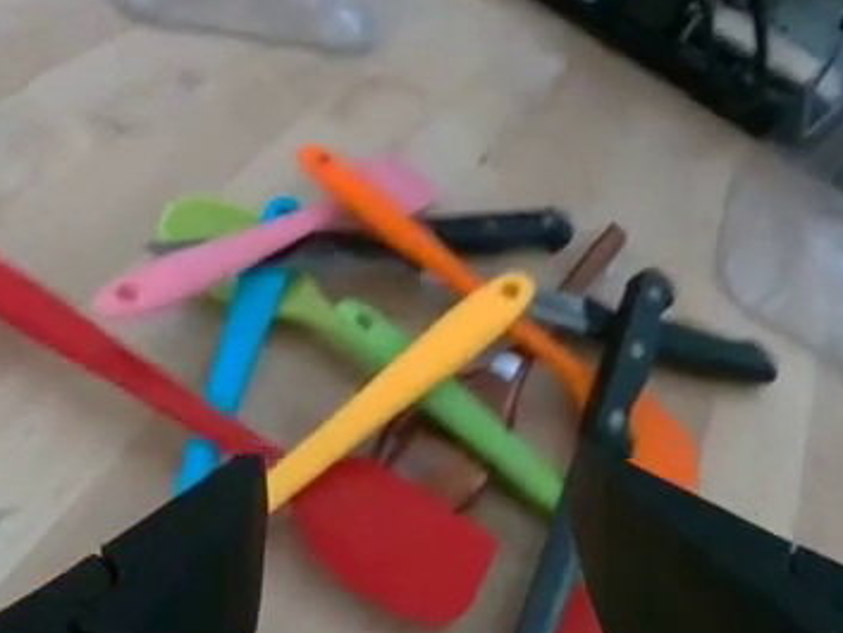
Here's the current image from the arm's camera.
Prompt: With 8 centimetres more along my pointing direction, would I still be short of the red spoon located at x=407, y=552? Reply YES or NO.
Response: YES

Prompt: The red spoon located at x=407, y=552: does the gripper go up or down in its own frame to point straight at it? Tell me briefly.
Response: It's down.

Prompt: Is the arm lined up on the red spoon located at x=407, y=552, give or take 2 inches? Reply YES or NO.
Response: NO

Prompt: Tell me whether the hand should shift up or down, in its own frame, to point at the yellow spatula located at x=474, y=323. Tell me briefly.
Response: You'd move down.

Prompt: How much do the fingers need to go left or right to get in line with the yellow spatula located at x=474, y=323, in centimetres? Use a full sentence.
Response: Relative to the jaws, the side-to-side position of the yellow spatula located at x=474, y=323 is 3 centimetres to the right.

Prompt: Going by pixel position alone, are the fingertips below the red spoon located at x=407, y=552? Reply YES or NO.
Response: NO.

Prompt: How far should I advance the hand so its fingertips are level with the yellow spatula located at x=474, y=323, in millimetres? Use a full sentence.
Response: Depth-wise, along the approach, the yellow spatula located at x=474, y=323 lies in front of the fingers by 147 millimetres.

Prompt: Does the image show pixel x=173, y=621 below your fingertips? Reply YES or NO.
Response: YES.

